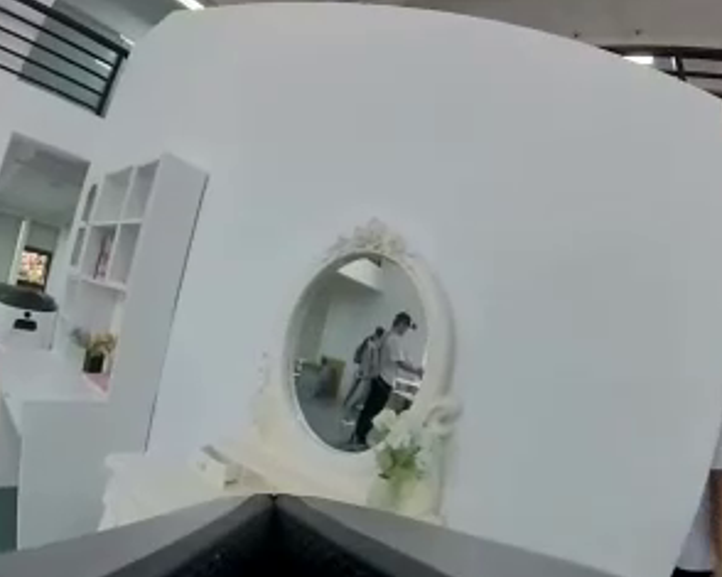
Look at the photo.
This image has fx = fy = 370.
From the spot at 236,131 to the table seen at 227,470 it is 148.5 cm.
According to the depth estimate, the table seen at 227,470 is 97.7 cm from the camera.
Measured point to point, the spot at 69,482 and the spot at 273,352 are 116.0 cm apart.
